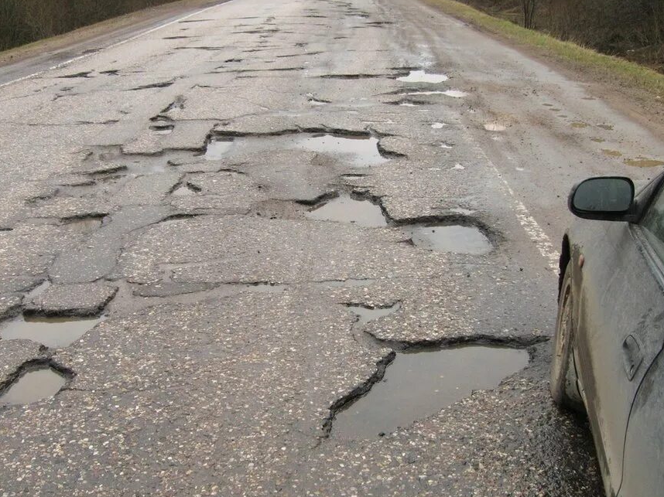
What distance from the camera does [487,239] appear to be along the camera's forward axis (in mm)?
4838

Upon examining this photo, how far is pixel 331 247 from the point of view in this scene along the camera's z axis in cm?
468

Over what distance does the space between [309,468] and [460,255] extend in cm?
222

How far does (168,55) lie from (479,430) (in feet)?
39.3

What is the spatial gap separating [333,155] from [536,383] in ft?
13.0

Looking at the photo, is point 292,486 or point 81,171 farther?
point 81,171

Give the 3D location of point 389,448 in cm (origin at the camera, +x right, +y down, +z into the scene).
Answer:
(21, 74, 277)

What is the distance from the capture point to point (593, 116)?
858 cm

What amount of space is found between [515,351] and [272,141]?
429 cm

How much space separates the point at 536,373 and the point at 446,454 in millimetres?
758

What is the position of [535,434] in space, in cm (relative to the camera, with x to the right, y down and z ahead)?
(77, 70, 280)

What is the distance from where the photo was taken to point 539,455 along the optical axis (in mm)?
2675

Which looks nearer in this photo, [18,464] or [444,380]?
[18,464]

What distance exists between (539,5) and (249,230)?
2082cm

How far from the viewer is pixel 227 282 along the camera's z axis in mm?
4205

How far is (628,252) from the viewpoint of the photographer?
2.33 metres

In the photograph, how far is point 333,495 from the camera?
2508 millimetres

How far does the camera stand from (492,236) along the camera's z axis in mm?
4875

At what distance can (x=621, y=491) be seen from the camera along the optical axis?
5.76ft

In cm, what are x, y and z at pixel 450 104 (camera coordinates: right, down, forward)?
(146, -177, 903)

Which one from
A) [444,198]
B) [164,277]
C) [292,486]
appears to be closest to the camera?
[292,486]

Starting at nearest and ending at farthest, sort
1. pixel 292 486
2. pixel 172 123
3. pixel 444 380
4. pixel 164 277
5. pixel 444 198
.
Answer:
1. pixel 292 486
2. pixel 444 380
3. pixel 164 277
4. pixel 444 198
5. pixel 172 123

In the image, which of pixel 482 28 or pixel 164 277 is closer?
pixel 164 277
